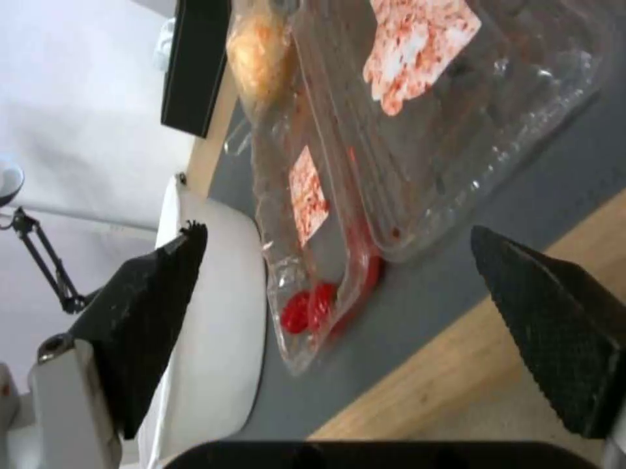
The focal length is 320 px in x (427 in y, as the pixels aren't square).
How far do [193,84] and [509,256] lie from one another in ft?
2.145

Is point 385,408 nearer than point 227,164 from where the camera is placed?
Yes

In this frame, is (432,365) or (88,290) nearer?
(432,365)

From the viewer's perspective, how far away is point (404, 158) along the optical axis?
0.193 meters

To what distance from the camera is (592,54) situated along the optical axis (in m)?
0.119

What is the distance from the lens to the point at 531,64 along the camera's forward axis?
13.6 cm

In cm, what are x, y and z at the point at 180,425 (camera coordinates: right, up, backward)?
(-11.5, -12.4, -27.1)

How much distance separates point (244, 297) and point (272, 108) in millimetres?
167

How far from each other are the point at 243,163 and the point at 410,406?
35.4 centimetres

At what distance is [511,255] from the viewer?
0.323 ft

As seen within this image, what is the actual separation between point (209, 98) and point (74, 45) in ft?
0.981

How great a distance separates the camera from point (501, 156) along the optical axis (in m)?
0.144

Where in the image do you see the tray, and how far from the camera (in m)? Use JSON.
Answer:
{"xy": [417, 130], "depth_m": 0.186}

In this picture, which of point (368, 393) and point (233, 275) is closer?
point (368, 393)

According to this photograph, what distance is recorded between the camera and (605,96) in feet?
0.376

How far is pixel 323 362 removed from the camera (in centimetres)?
24.5

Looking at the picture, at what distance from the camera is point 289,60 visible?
334mm

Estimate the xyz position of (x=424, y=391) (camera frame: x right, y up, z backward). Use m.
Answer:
(0.057, -0.063, -0.166)
